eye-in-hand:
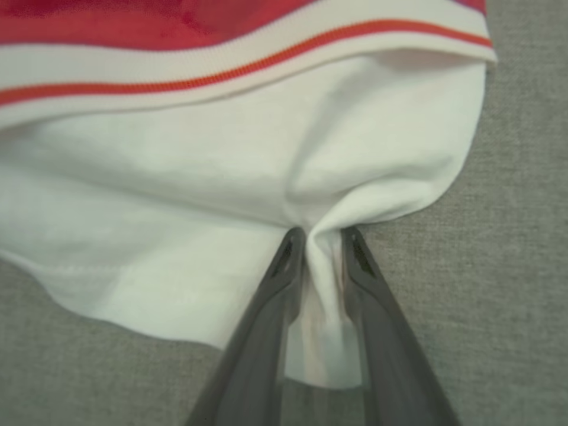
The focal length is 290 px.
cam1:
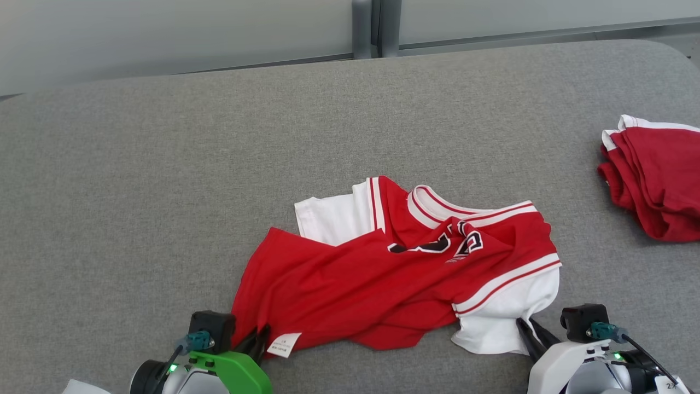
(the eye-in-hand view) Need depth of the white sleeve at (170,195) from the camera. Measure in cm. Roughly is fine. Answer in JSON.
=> {"estimate_cm": 9}
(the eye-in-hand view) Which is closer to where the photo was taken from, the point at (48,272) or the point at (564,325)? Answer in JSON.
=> {"estimate": "point at (564,325)"}
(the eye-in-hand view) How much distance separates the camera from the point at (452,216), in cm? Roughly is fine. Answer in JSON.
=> {"estimate_cm": 8}
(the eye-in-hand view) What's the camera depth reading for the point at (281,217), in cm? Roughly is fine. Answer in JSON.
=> {"estimate_cm": 9}
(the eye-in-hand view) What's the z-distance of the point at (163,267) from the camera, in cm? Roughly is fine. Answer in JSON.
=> {"estimate_cm": 9}
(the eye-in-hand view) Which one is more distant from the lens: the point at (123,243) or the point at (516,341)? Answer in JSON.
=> {"estimate": "point at (123,243)"}
